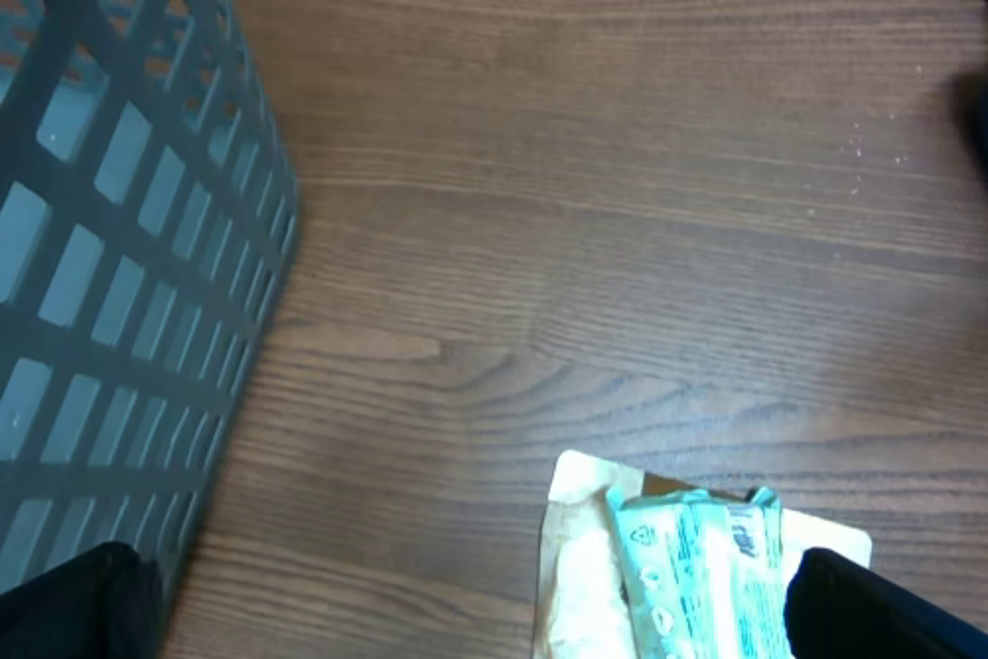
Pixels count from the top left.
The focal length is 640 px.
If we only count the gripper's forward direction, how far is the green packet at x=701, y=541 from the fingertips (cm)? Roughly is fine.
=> 15 cm.
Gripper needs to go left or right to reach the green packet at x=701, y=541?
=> Right, judging by the image.
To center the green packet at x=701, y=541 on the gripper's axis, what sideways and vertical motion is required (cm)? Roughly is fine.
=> Move the gripper 11 cm right and 13 cm down.
